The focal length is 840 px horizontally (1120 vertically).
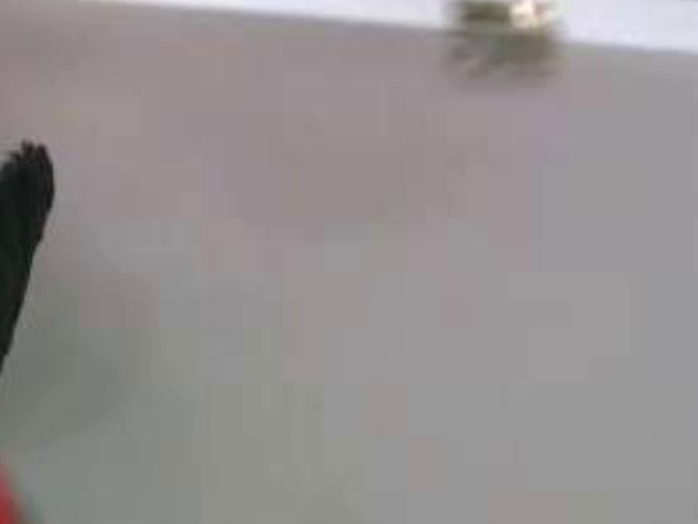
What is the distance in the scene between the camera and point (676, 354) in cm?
50.6

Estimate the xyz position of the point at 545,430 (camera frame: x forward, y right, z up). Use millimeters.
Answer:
(563, 130, -83)

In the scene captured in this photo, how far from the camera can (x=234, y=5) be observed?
34.4 centimetres

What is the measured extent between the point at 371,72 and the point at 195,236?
125 millimetres

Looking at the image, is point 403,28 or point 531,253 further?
point 531,253

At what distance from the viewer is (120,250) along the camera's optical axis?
442mm

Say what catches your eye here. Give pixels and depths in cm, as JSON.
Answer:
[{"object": "white board", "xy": [325, 280], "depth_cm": 45.9}]

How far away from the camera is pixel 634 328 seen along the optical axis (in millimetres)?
491

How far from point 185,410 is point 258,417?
4.8 cm

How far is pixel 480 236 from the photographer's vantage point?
437mm

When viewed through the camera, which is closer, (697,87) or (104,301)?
(697,87)

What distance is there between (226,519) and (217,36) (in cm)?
36.8

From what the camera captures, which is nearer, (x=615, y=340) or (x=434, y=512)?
(x=615, y=340)

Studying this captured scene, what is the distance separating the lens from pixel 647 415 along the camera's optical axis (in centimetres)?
55.1

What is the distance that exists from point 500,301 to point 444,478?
0.165 meters

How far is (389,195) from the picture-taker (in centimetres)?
41.7

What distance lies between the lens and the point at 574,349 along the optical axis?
0.503m

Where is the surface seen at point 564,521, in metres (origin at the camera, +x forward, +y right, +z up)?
(0.647, 0.162, -0.145)
